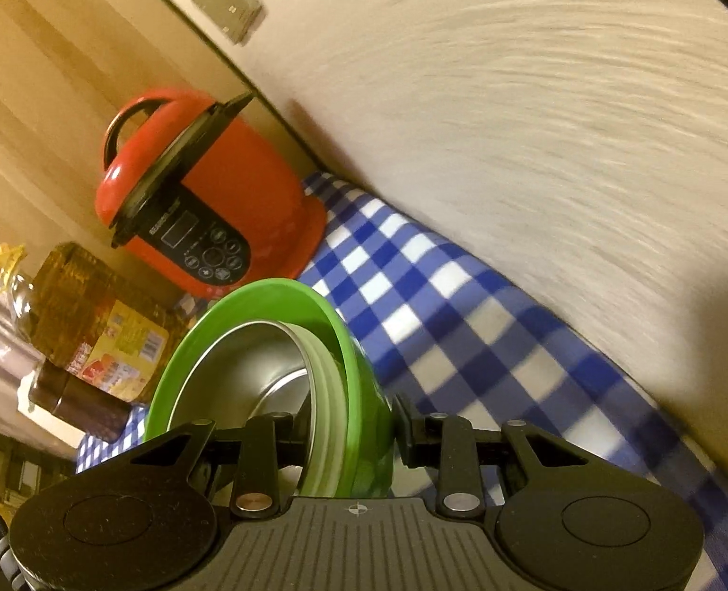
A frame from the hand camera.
[request] Find which of the green bowl at pixel 283,296 and the cooker at pixel 202,201 lies farther from the camera.
A) the cooker
B) the green bowl
[reply] A
[request] How far away does the wall at pixel 524,130 sit from the point where this was shot?
A) 13.5 inches
B) 4.6 inches
C) 7.9 inches
D) 2.7 inches
[reply] B
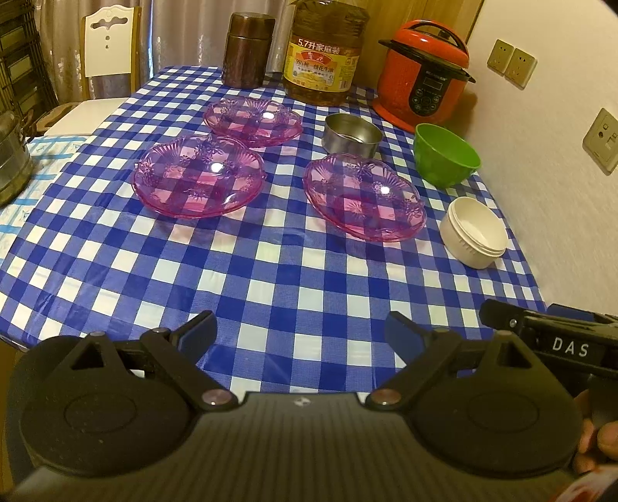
[request] Find which of the spot at pixel 220,270 and the red pressure cooker at pixel 423,75 lies farther from the camera.
A) the red pressure cooker at pixel 423,75
B) the spot at pixel 220,270
[reply] A
[request] How far away does the spot at pixel 402,311 sit from the point where this was shot?
A) 25.1 inches
B) 49.9 inches
C) 12.6 inches
[reply] C
